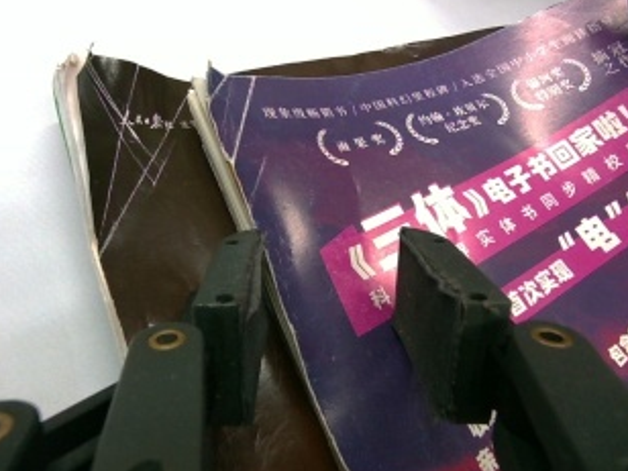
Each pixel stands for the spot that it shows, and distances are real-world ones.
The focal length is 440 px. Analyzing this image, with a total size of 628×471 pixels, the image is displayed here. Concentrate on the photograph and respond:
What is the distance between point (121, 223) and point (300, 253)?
0.128ft

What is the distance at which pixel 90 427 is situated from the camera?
0.207 ft

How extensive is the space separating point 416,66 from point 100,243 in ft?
0.406

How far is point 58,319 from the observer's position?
4.12 inches

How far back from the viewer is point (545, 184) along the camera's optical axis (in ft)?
0.431

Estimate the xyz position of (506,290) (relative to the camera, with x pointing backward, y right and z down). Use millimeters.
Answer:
(-106, 45, 13)

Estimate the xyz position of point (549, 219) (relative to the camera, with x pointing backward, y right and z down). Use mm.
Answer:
(-124, 65, -4)

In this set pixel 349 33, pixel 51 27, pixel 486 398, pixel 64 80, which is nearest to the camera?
pixel 486 398

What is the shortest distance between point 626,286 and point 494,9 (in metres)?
0.169

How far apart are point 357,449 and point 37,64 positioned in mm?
155

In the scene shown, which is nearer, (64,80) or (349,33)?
(64,80)

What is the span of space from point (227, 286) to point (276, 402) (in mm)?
28

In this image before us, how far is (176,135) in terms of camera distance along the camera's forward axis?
109 mm

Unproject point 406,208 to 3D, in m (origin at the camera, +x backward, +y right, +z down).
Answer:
(-0.115, 0.024, -0.007)

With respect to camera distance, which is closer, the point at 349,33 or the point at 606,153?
the point at 606,153

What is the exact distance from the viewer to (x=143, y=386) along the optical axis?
0.056 m

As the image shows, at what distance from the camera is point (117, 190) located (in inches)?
3.72

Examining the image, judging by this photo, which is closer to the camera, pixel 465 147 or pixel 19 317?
pixel 19 317

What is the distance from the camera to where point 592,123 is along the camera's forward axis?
0.493 ft

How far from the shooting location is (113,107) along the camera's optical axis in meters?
0.099

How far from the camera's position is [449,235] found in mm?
114

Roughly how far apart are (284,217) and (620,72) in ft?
0.484

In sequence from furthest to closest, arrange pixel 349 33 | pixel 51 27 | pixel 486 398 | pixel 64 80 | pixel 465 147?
pixel 349 33, pixel 51 27, pixel 465 147, pixel 64 80, pixel 486 398
